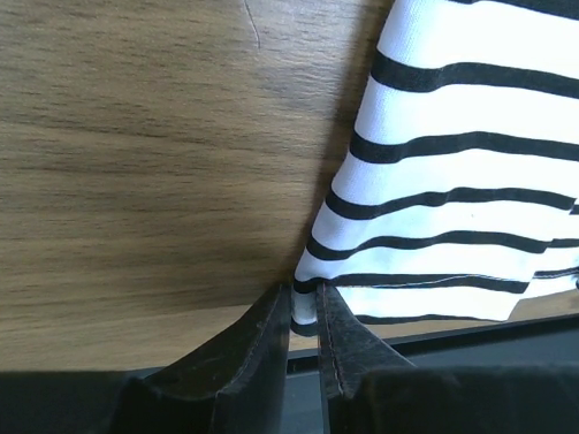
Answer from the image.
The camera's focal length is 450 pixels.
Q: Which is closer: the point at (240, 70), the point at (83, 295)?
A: the point at (240, 70)
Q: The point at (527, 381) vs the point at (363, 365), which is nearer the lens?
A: the point at (527, 381)
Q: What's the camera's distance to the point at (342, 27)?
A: 0.094 metres
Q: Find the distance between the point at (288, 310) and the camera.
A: 0.148 metres
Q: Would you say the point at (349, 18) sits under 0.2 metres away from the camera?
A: yes
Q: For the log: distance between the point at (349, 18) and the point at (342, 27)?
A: 0.002 metres
